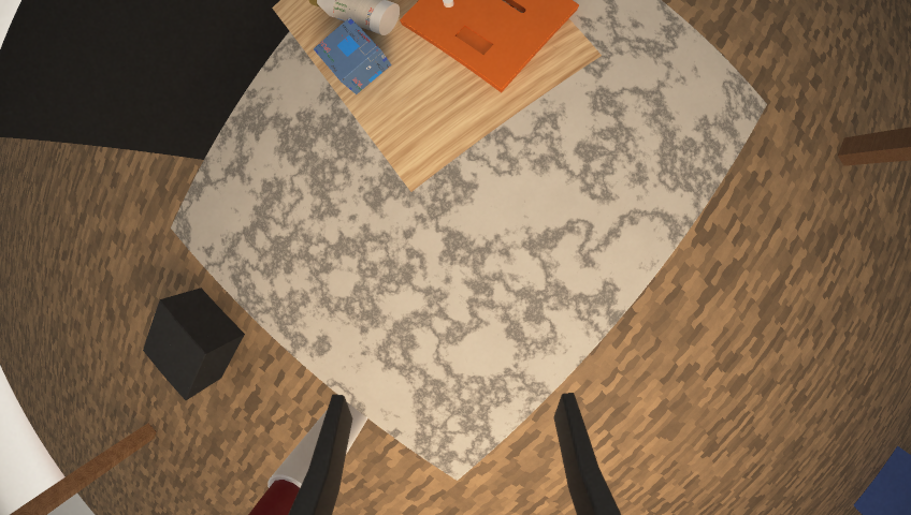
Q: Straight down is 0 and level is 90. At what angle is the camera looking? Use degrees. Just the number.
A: 9
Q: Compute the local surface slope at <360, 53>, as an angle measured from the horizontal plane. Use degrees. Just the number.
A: 0
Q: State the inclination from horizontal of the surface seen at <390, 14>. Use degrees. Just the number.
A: 89
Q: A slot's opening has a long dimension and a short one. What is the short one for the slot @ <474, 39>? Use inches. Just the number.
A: 0.8
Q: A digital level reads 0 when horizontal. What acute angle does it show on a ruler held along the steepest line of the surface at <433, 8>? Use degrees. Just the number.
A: 0
